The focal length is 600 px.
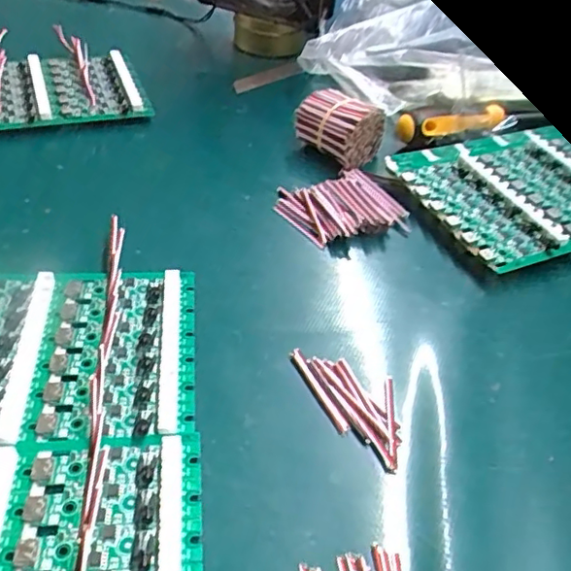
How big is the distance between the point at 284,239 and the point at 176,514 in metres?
0.17

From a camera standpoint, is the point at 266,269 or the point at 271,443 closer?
the point at 271,443

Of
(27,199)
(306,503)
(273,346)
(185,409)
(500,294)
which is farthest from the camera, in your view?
(27,199)

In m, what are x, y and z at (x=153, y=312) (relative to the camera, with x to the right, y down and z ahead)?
(-0.065, 0.013, 0.295)

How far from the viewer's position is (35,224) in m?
0.35

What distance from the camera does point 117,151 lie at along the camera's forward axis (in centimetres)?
41.9

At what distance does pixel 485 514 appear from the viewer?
23.3 centimetres

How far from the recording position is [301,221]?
14.15 inches

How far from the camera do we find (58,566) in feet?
0.68

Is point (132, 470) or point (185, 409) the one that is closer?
point (132, 470)

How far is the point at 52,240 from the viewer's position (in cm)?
33.8

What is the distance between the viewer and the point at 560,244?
1.100 feet

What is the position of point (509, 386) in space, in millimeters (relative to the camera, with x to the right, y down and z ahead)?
(104, 47, 278)

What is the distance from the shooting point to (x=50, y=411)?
0.827 ft

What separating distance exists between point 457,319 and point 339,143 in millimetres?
149

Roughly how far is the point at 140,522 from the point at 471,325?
184 mm

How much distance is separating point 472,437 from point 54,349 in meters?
0.19

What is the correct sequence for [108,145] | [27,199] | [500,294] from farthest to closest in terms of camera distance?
[108,145] → [27,199] → [500,294]

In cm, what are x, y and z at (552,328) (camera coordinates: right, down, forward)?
(13.5, 2.2, 30.5)

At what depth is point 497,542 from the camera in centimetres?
22.6

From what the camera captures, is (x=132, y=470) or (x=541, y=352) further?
(x=541, y=352)

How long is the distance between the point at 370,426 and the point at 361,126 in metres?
0.20

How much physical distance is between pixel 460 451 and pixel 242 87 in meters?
0.35
